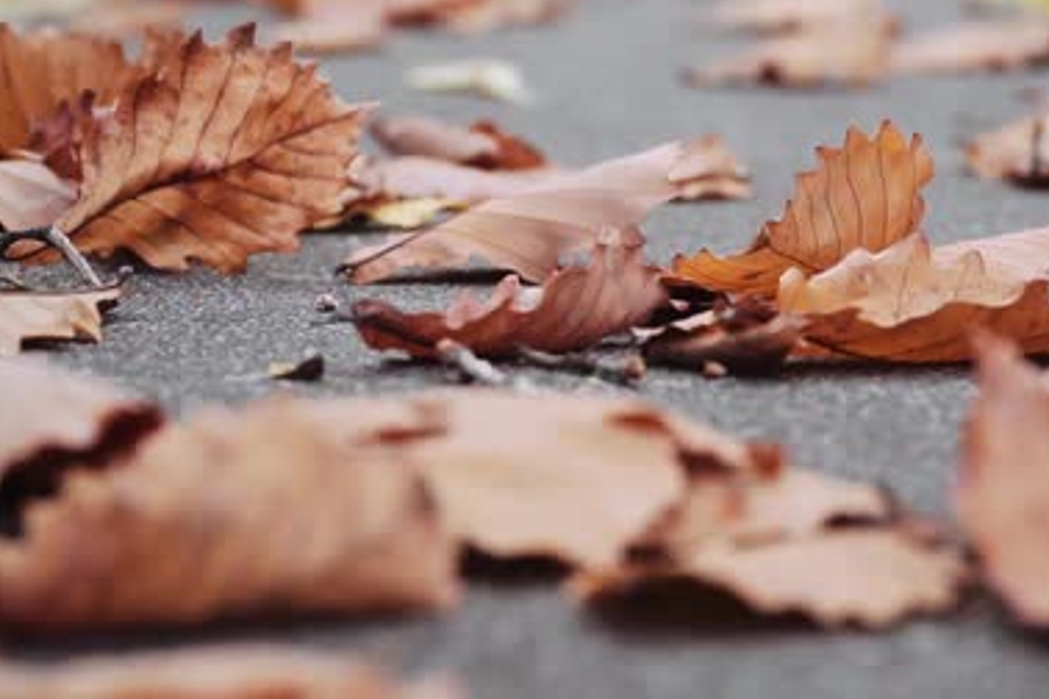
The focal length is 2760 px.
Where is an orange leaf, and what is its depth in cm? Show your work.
Position in the image: (212, 156)
Endpoints: (59, 220), (359, 109)
Apparent size = sqrt((359 - 59)**2 + (220 - 109)**2) = 320 px
Actual size ~ 8.8 cm
Distance = focal length * actual size / apparent size = 2760 * 8.8 / 320 = 75.9 cm
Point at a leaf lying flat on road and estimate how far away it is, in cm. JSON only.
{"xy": [215, 536], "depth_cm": 51.9}
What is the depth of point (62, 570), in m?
0.516
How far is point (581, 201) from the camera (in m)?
0.755
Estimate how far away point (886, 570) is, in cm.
54.9
